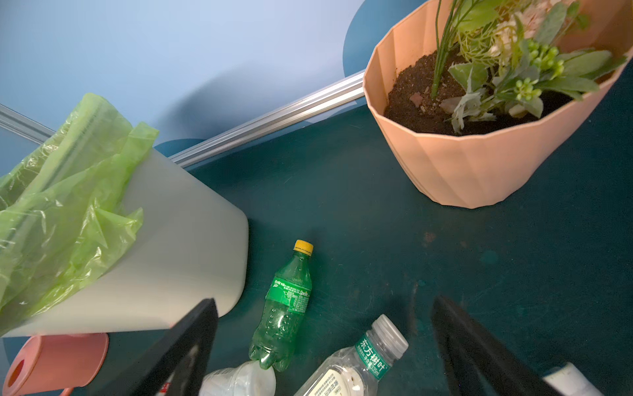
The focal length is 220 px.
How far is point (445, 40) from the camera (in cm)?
22.5
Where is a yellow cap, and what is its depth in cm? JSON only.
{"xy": [302, 246], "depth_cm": 35.4}
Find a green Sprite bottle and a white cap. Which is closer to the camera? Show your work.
Green Sprite bottle: pixel (271, 349), depth ≈ 29.0 cm
White cap: pixel (385, 329), depth ≈ 25.4 cm
Compare the depths: 25.4 < 29.0
Answer: white cap
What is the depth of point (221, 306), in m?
0.368
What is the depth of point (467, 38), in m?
0.213
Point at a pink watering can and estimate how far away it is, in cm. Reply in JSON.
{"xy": [58, 362], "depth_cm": 44.2}
